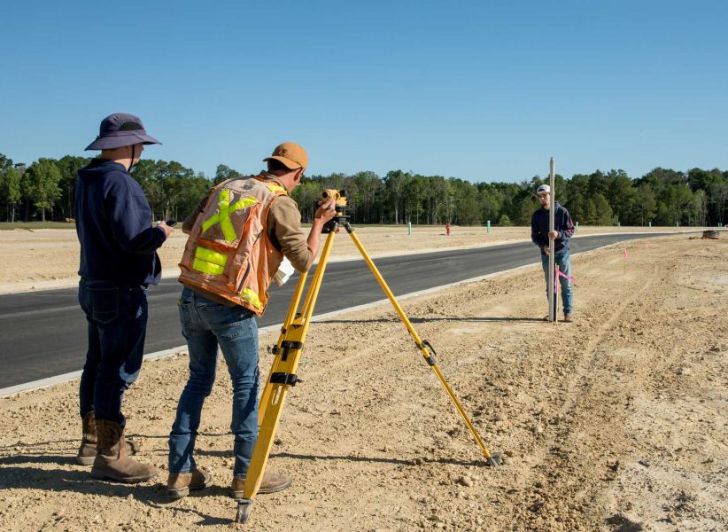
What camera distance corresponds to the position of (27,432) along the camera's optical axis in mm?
4633

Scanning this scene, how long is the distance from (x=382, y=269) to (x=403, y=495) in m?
17.3

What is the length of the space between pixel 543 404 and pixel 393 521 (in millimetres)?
2499

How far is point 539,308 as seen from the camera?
35.3 feet

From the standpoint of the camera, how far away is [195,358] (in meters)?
3.48

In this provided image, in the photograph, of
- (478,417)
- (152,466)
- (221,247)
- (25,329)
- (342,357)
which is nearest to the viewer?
(221,247)

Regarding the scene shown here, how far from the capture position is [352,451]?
4324mm

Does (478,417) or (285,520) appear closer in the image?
(285,520)

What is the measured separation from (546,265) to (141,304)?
7.41m

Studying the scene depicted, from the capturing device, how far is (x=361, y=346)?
7.72 m

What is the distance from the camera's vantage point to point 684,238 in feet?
152

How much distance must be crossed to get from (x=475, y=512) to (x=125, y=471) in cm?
215

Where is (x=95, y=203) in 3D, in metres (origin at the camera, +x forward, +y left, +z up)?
(3.58, 1.61, 0.37)

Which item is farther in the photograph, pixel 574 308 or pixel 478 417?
pixel 574 308

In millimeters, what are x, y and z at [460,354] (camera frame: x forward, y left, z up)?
(7293, -1170, -1073)

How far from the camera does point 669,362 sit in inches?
264

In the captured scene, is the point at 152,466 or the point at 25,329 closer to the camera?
the point at 152,466

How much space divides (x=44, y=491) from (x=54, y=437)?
1.00 m

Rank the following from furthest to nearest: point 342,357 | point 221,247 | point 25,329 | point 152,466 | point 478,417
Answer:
point 25,329
point 342,357
point 478,417
point 152,466
point 221,247

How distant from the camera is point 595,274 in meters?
17.0

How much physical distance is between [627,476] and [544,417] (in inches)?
46.2

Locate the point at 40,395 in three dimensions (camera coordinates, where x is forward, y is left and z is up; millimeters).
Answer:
(5656, 3056, -1217)

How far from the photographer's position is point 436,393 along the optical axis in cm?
571
